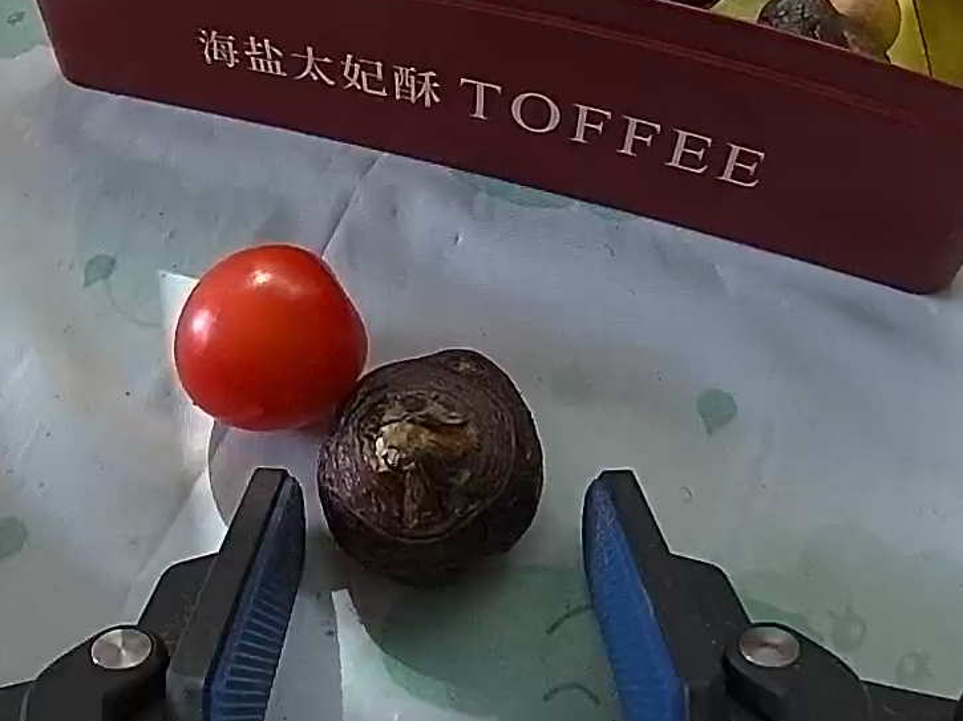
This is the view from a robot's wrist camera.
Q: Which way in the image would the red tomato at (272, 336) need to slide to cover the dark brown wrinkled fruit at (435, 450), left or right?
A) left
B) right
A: B
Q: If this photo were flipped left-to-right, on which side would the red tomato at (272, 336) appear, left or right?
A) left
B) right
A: B
